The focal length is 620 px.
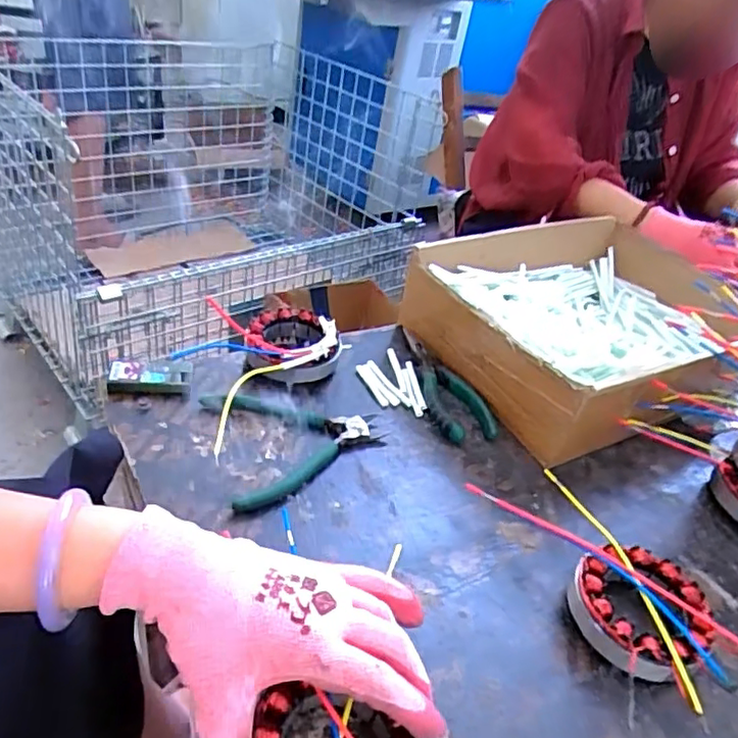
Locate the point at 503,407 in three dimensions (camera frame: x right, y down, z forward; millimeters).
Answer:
(121, 35, 563)

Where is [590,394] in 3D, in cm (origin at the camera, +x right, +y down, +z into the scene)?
(16.7, 2.0, 47.6)

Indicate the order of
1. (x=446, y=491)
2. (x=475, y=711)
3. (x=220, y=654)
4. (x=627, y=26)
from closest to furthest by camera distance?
1. (x=220, y=654)
2. (x=475, y=711)
3. (x=446, y=491)
4. (x=627, y=26)

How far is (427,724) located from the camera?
11.61 inches

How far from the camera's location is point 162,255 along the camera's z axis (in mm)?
1678

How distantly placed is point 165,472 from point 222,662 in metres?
0.20

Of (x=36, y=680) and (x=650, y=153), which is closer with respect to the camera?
(x=36, y=680)

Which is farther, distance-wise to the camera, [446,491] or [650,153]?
[650,153]

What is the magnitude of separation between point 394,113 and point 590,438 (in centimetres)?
104.9

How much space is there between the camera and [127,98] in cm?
150.2

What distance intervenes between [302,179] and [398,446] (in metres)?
1.35

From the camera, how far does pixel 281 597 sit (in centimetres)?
30.1

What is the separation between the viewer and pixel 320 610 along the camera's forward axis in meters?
0.30

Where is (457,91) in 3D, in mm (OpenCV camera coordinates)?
(168, -525, 1193)

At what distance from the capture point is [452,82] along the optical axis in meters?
1.17

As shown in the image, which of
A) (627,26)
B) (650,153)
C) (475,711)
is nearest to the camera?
(475,711)

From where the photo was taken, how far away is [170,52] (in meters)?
1.51

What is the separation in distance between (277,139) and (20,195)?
705 millimetres

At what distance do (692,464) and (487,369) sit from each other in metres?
0.20

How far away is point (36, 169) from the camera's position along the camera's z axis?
1.16 m

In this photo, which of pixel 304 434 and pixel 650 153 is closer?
pixel 304 434

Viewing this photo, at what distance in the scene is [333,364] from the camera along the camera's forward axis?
1.883 ft

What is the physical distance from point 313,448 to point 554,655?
0.732 ft
